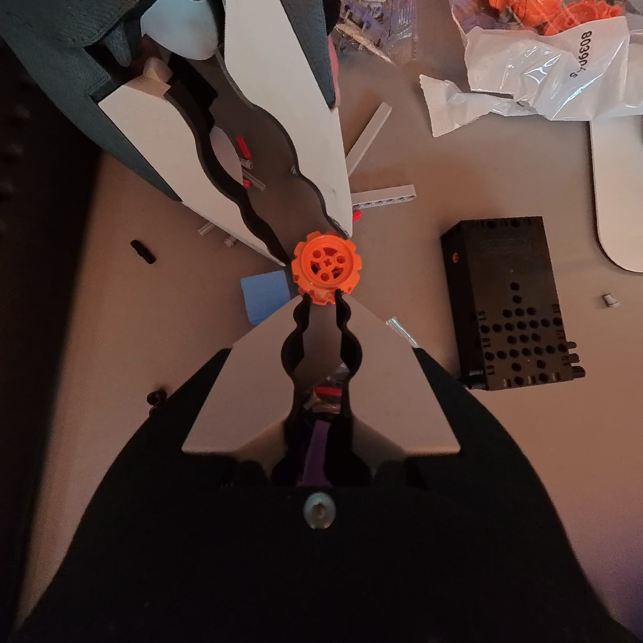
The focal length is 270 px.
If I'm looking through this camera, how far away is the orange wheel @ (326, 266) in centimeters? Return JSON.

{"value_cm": 15.7}

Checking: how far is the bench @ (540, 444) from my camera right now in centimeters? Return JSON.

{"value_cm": 18.2}

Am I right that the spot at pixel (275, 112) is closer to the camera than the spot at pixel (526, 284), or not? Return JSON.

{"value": true}

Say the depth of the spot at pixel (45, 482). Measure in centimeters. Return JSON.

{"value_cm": 15.0}

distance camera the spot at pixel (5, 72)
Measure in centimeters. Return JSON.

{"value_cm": 15.2}

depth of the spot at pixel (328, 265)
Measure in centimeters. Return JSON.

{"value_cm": 15.6}

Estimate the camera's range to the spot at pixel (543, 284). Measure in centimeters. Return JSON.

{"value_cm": 16.9}

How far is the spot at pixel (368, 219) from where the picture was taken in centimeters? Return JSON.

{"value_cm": 18.9}

